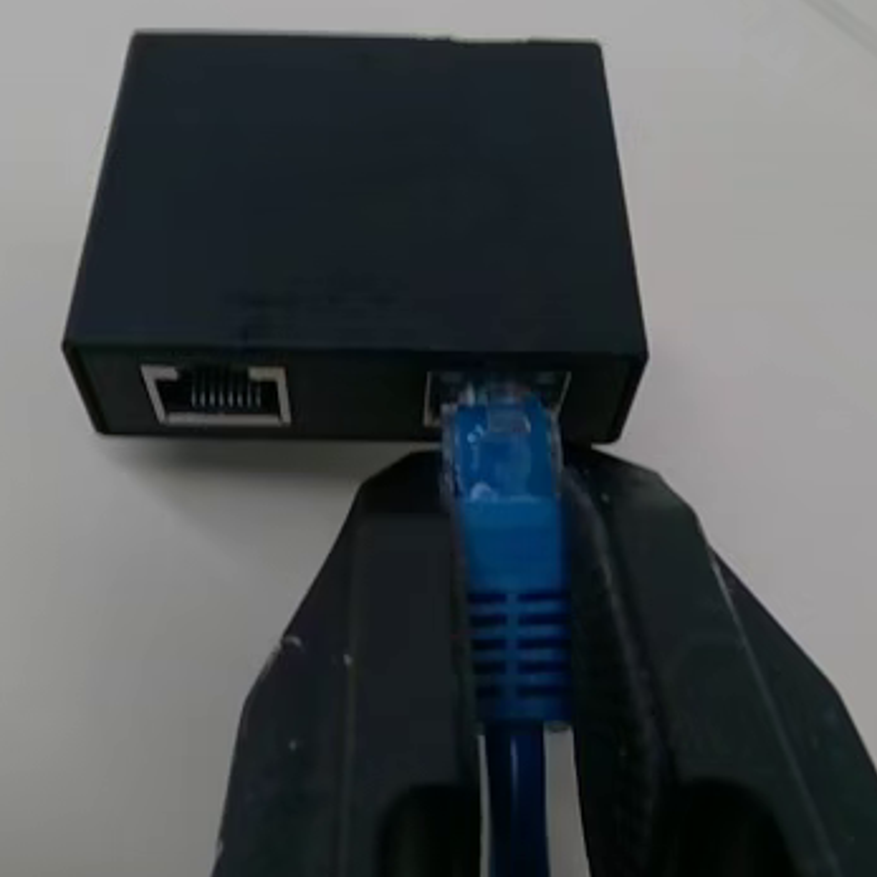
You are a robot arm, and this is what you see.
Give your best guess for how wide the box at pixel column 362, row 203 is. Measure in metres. About 0.052 metres.
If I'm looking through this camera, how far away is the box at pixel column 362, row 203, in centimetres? About 9.6 centimetres.
